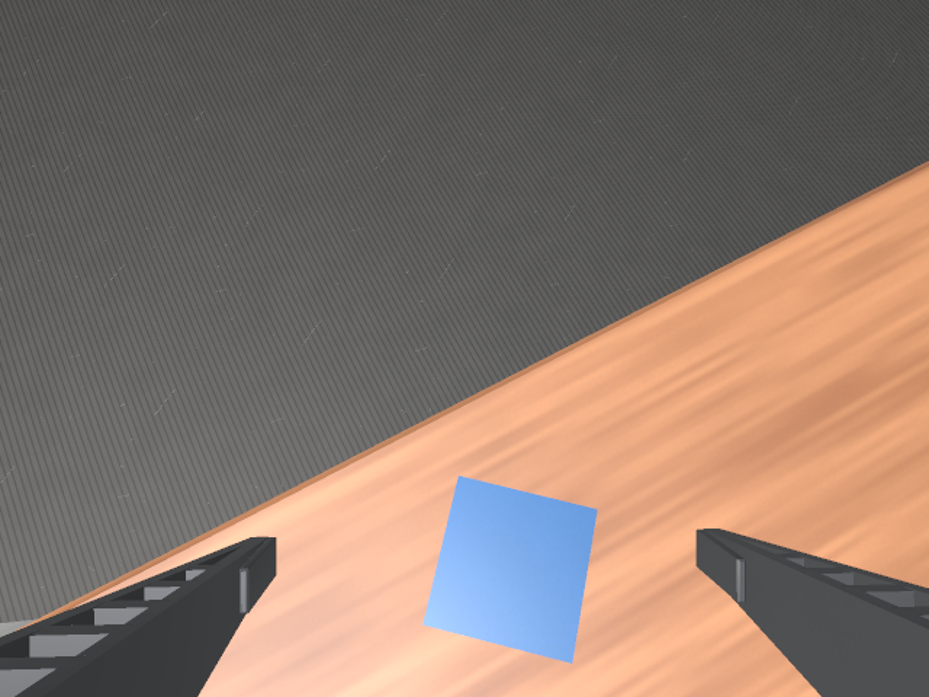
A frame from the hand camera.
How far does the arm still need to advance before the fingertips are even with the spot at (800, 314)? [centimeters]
about 4.3 cm
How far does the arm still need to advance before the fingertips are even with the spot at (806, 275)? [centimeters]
about 4.7 cm
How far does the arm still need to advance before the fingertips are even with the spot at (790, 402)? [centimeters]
about 3.4 cm
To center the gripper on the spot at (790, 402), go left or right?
right
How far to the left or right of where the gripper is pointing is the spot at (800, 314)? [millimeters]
right: 97 mm
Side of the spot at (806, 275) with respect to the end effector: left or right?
right
